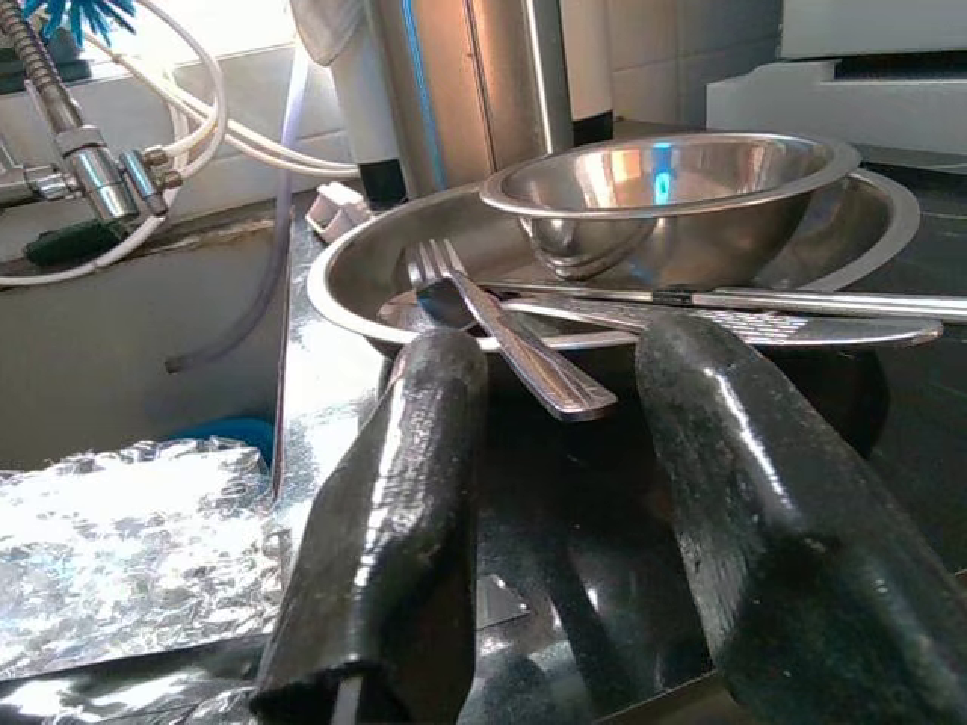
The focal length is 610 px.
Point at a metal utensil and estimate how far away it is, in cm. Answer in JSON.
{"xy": [571, 396], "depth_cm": 10.2}
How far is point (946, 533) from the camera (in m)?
0.113
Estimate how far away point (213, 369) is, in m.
0.530
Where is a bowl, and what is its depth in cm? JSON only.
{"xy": [692, 210], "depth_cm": 15.7}
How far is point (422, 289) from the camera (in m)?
0.224
